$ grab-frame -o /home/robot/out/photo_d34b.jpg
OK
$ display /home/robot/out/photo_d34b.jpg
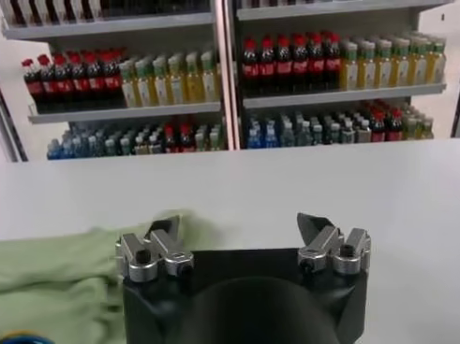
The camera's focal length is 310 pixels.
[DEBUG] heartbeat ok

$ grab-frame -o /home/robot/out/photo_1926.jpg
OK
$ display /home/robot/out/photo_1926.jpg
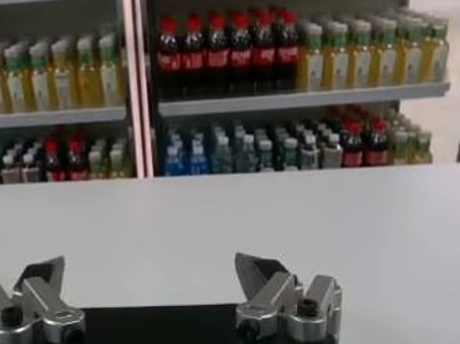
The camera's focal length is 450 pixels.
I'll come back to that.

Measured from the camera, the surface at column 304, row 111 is 170.3 cm away.
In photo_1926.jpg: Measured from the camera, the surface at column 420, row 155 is 151.7 cm away.
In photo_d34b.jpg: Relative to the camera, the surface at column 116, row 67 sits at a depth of 137.5 cm.
